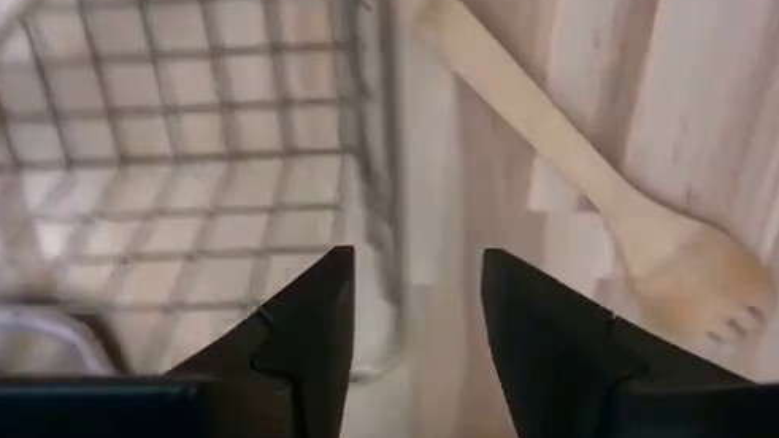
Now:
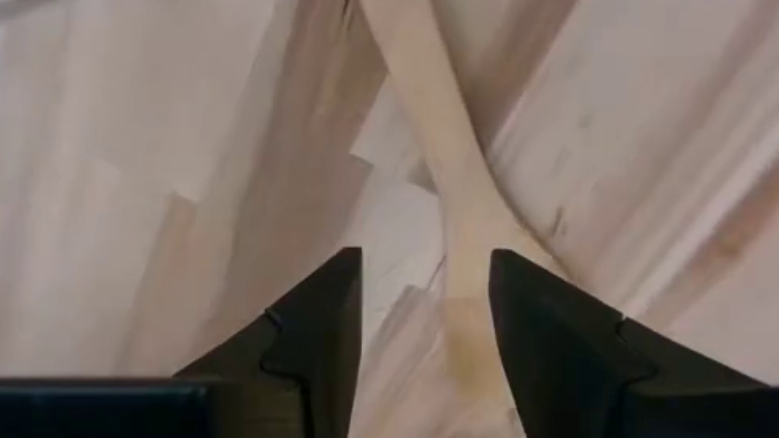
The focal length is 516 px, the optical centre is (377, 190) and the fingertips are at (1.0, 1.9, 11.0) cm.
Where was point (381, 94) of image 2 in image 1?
[536, 165]
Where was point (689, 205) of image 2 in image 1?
out of view
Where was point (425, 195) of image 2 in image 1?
[590, 216]
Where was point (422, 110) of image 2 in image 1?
[568, 163]
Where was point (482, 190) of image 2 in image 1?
[630, 196]
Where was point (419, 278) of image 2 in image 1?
[604, 271]
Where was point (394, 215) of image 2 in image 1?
[572, 237]
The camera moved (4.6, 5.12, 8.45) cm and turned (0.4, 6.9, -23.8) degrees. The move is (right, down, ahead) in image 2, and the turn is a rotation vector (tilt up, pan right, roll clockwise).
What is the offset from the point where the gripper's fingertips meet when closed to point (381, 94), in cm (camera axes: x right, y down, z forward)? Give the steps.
Match in image 1: (536, 165)
Lens distortion: small
Corrected for the turn = (536, 165) rotated by (-0.4, -6.9, 23.8) degrees = (468, 221)
Shift in y = 221 - 94 = 127 px
Pixels from centre = 221 - 190 = 31 px
Depth = (focal length * move down - pixels from centre * move ahead) / shift = (516 * 5.12 - 31 * 8.45) / 127 = (2641.92 - 261.95) / 127 = 2379.97 / 127 = 18.7 cm
Right of the camera = (x - centre x) * depth / focal length = (381 - 377) * 18.7 / 516 = 0.1 cm
Down from the camera = (y - centre y) * depth / focal length = (94 - 190) * 18.7 / 516 = -3.5 cm
From the fingertips = (right, down, depth) - fingertips = (0.1, -3.5, 18.7) - (1.0, 1.9, 11.0) = (-0.9, -5.4, 7.7) cm
Is that point where the fingertips would close? no
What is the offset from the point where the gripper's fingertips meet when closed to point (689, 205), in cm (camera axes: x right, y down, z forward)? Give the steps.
Match in image 1: out of view, so can't triangulate
Depth ~ 19.1 cm
Right of the camera ~ 11.7 cm
Down from the camera ~ 0.6 cm
From the fingertips = (right, down, depth) - fingertips = (11.7, 0.6, 19.1) - (1.0, 1.9, 11.0) = (10.7, -1.3, 8.1) cm
Is that point where the fingertips would close? no
